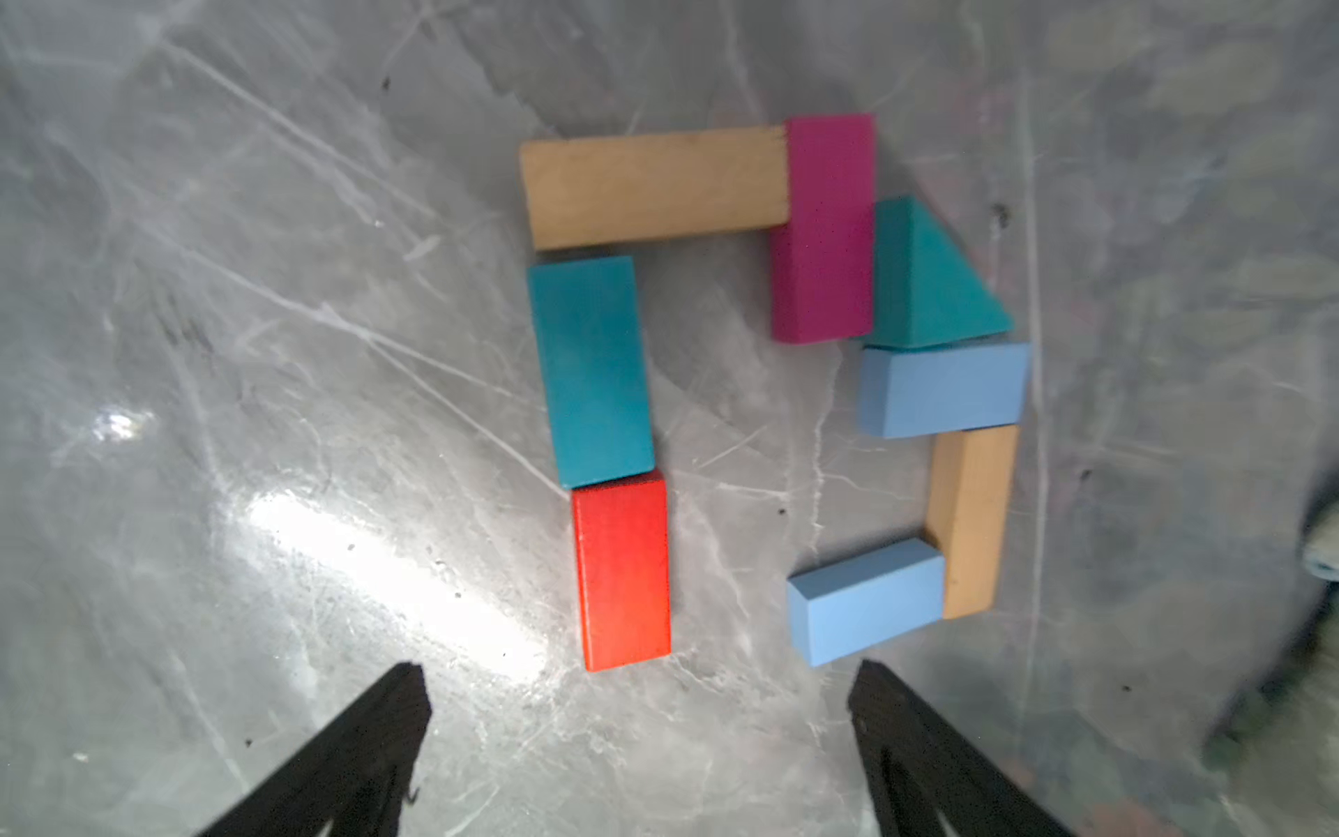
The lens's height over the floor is 6 inches.
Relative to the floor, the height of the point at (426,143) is 0 inches.
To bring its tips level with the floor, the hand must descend 3 inches.
